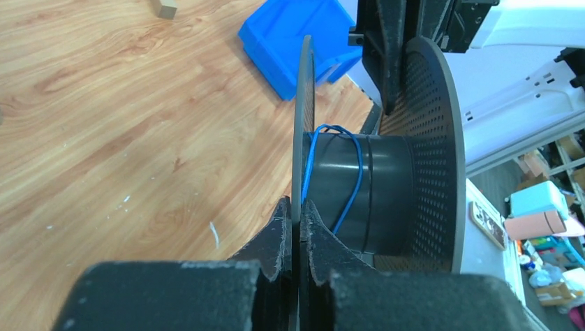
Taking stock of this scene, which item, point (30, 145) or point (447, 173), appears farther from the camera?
point (30, 145)

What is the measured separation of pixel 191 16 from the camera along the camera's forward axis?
0.52m

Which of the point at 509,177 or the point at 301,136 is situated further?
the point at 509,177

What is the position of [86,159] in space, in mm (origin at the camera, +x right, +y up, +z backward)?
(-222, 6, -326)

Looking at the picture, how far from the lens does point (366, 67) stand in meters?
0.24

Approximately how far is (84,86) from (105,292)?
414 millimetres

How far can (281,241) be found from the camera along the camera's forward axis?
0.296 feet

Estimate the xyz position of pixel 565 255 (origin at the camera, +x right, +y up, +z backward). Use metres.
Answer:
(2.796, -0.919, -2.989)

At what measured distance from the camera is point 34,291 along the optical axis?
25.7cm

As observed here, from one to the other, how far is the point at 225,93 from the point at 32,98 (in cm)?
24.1

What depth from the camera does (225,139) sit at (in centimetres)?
44.7

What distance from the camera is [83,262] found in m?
0.28

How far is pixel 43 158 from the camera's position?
304 mm

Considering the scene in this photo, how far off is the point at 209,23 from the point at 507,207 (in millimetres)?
3990

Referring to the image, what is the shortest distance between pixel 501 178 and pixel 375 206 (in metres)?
4.47

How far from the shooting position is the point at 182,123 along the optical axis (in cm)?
41.6

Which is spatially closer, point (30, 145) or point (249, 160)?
point (30, 145)

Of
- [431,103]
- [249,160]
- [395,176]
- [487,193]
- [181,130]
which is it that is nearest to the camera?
[431,103]

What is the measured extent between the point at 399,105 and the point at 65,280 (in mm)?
317

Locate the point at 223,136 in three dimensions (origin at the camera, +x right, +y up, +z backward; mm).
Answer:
(-101, 43, -448)

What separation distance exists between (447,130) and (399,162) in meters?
0.04

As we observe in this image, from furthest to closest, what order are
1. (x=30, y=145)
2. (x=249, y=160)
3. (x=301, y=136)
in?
1. (x=249, y=160)
2. (x=30, y=145)
3. (x=301, y=136)

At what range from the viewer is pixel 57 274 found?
0.887 ft
